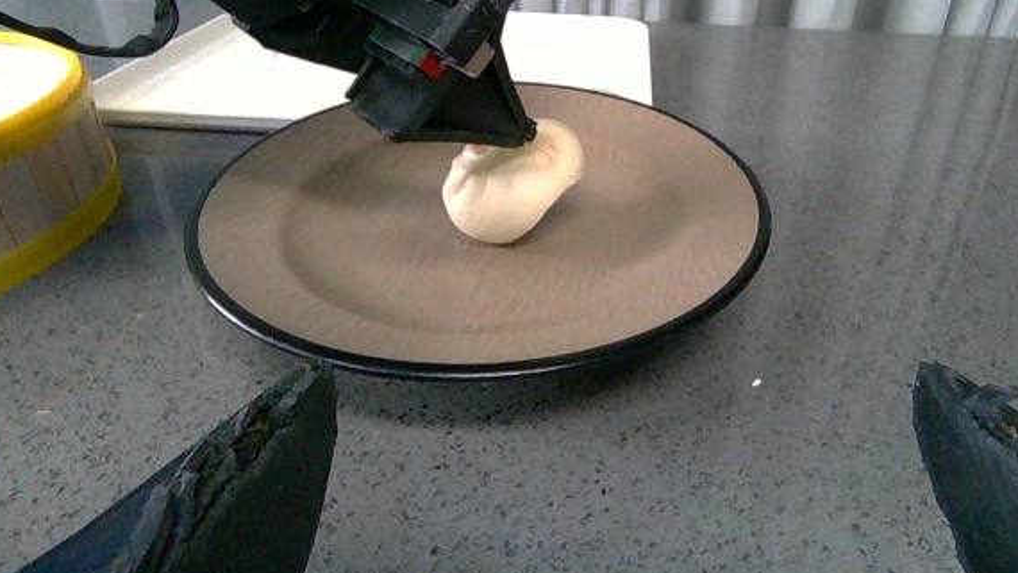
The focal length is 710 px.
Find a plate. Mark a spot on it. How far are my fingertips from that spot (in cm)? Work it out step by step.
Where the fingertips would meet: pixel (608, 382), depth: about 10.0 cm
Plate: pixel (324, 241), depth: about 28.7 cm
Ahead = object depth - fingertip depth = 28.7 - 10.0 = 18.7 cm
Right of the fingertips: about -10.0 cm
Down from the fingertips: about -1.5 cm
Total distance = sqrt(ahead^2 + right^2 + down^2) = sqrt(18.7^2 + (-10.0)^2 + (-1.5)^2) = 21.3 cm
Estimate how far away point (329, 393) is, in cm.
10.0
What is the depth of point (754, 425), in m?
0.241
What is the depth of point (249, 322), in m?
0.209
